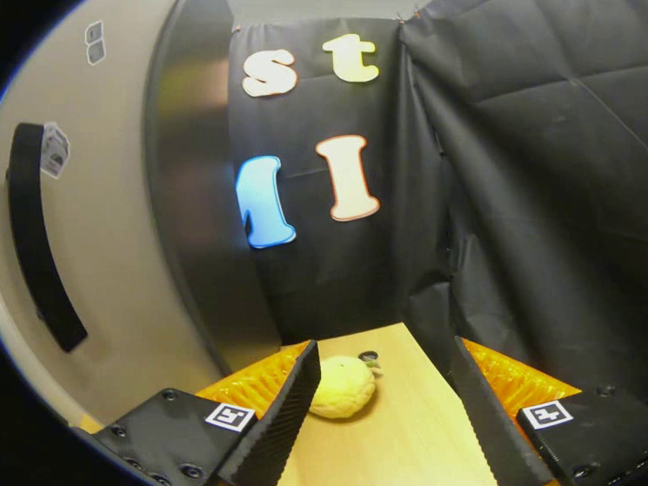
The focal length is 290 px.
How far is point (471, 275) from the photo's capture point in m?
0.810

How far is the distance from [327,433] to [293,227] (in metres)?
0.646

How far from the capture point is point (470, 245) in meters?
0.826

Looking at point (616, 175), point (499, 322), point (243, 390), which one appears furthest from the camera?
point (499, 322)

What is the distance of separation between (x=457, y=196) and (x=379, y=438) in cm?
82.6

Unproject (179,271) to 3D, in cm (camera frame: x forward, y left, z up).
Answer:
(31.1, 18.2, -4.1)

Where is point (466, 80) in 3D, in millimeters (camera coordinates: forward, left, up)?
(573, -372, 522)

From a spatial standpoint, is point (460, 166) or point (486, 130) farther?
point (460, 166)

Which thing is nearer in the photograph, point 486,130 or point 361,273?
point 486,130

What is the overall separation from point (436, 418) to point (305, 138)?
91.2 centimetres

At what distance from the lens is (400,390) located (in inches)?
20.91

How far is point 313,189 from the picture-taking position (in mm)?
852

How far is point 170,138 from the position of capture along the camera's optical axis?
29.9 cm

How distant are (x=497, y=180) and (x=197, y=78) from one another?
74.2 cm

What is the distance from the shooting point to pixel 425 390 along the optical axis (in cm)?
50.4

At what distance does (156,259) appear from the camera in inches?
11.27

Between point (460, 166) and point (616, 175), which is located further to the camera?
point (460, 166)

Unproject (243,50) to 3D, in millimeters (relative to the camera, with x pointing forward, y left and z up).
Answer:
(734, 342, 749)

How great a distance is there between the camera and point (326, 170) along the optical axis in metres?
0.854

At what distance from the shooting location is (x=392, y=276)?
0.980m

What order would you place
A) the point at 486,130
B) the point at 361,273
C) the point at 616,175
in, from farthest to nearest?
the point at 361,273
the point at 486,130
the point at 616,175

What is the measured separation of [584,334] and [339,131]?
978 mm

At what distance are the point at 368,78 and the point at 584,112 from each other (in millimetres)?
750
